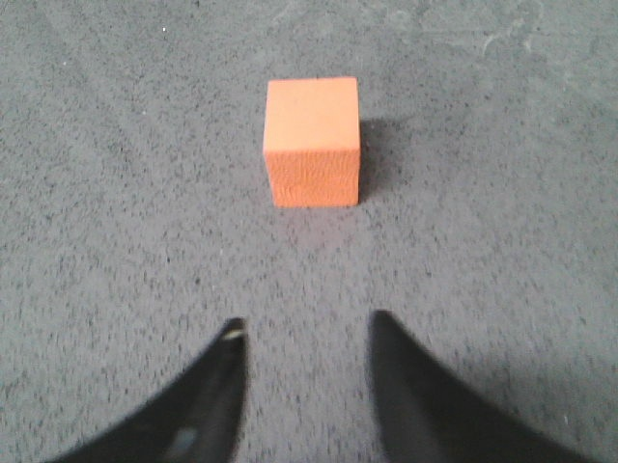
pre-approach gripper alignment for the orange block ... left by 0.1 cm, up by 2.0 cm
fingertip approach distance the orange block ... 19.8 cm
